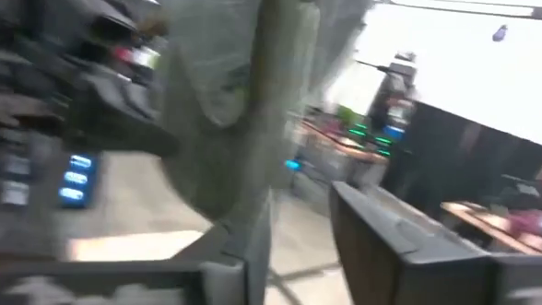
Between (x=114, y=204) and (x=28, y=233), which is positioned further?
(x=114, y=204)

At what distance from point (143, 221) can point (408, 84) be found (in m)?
3.654

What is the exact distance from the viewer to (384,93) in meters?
4.147

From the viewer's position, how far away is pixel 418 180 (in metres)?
4.047

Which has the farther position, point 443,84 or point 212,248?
point 443,84

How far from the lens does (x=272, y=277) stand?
7.420 ft

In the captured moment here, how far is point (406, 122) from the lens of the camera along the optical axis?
160.53 inches

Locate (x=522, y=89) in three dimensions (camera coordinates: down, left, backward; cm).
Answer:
(-71.5, -286.9, -331.0)

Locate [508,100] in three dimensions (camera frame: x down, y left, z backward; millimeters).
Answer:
(-601, -2767, -3386)

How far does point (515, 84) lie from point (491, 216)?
169.4 cm

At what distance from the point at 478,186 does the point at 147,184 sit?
3881 millimetres

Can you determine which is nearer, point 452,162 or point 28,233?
point 28,233

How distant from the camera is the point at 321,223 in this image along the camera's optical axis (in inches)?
137.09

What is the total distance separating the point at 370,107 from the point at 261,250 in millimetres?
4421

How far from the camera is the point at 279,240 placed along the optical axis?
280.4cm

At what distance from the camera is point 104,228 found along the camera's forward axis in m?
2.241

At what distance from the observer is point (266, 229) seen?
0.281ft

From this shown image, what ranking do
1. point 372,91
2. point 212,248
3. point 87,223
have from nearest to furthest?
point 212,248, point 87,223, point 372,91

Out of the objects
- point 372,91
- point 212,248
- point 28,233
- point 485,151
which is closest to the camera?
point 212,248

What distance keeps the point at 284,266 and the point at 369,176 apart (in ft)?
6.560

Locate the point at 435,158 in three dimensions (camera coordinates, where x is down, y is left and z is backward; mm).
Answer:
(85, -2182, -3908)

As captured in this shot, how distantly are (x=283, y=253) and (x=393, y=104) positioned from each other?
2.688m

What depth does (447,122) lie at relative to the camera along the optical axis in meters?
3.815
